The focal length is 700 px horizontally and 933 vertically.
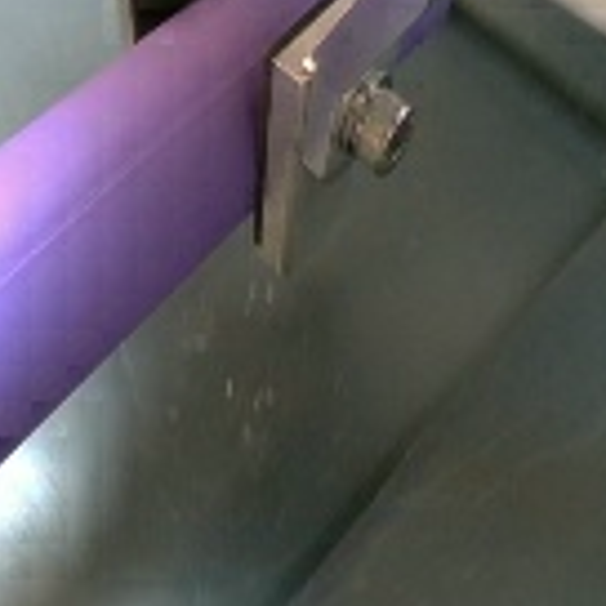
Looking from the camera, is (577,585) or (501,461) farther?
(501,461)

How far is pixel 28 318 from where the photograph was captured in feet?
0.354

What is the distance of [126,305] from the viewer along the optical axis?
123mm

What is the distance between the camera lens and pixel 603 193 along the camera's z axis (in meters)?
0.223

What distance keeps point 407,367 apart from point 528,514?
55mm

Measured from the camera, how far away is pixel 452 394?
0.609ft

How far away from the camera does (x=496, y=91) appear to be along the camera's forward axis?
238 mm

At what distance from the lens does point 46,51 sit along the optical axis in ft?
0.726

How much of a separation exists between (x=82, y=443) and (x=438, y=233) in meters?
0.110

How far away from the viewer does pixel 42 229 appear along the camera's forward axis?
10.9 centimetres

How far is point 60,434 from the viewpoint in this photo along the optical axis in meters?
0.165

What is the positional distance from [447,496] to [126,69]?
9.1 centimetres

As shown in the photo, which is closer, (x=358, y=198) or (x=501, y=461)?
(x=501, y=461)

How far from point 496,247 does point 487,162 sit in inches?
0.99

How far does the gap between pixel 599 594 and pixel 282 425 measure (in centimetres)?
7.7

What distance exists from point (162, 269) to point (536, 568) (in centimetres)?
7.7

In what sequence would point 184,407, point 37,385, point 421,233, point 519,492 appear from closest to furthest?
point 37,385 → point 519,492 → point 184,407 → point 421,233

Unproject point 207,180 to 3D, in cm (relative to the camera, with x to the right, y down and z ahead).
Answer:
(-1.8, -1.7, 13.0)

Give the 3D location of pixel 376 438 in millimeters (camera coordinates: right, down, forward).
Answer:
(18, 25, 177)

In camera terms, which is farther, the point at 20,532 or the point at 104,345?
the point at 20,532

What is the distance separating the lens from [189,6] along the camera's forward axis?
0.462 ft

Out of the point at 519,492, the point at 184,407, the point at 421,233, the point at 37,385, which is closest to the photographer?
the point at 37,385

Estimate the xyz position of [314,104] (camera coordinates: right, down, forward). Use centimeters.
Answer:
(0.2, -2.5, 11.8)
